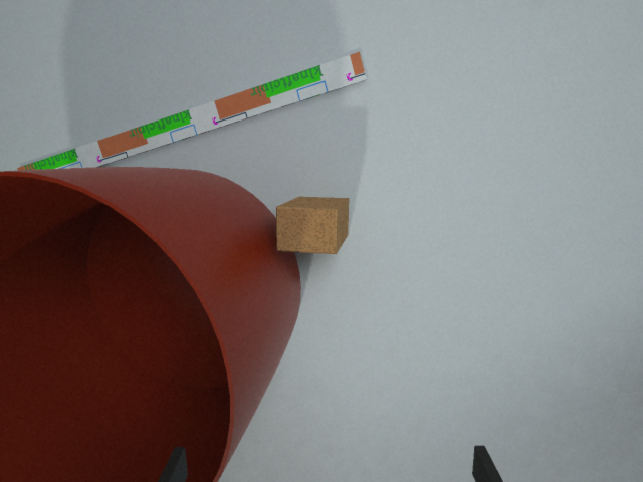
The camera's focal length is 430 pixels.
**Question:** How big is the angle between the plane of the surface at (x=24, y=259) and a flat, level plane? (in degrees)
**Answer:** 88

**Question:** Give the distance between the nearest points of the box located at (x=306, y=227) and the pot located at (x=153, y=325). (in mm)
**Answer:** 6

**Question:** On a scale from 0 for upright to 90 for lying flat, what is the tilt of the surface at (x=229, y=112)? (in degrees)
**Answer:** 90

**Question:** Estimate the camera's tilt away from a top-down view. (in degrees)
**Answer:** 16

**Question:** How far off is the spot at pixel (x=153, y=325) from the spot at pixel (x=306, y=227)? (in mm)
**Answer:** 177

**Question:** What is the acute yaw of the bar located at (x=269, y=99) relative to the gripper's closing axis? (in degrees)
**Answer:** 15

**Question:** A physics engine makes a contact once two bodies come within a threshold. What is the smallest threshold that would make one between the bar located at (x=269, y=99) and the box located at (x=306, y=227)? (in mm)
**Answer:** 62

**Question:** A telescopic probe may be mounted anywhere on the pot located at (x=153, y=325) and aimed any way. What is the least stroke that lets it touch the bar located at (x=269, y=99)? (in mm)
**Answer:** 17

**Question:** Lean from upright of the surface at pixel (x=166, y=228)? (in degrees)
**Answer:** 0

